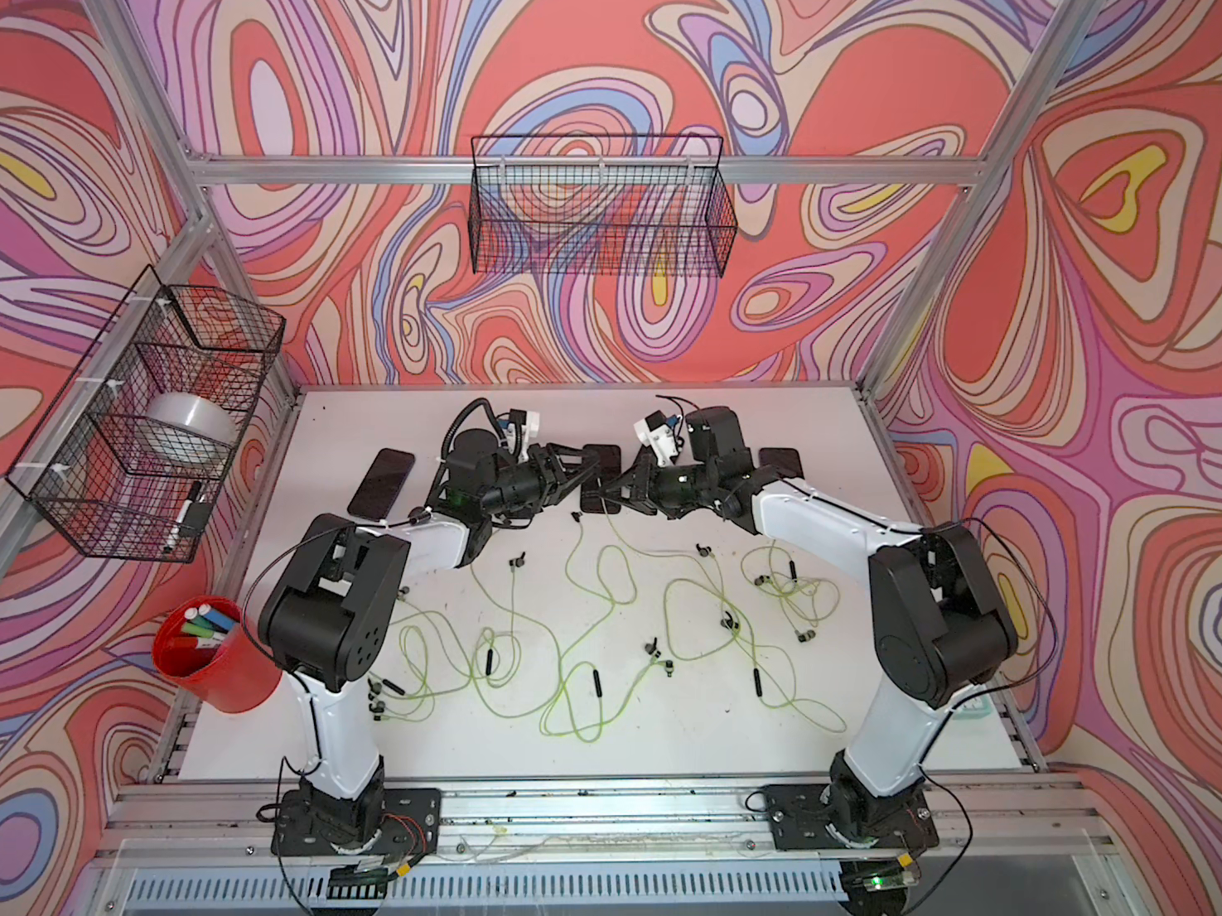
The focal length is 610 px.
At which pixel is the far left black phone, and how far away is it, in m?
(379, 489), 1.045 m
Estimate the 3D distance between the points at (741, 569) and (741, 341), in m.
0.463
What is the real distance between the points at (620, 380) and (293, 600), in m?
0.868
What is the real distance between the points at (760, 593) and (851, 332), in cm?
56.4
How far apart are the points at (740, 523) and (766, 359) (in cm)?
62.1
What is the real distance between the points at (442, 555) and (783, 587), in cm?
54.3
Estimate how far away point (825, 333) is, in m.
1.178
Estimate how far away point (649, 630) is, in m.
0.909
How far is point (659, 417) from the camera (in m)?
0.875
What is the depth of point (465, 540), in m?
0.724
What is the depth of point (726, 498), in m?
0.705
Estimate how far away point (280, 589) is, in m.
0.527
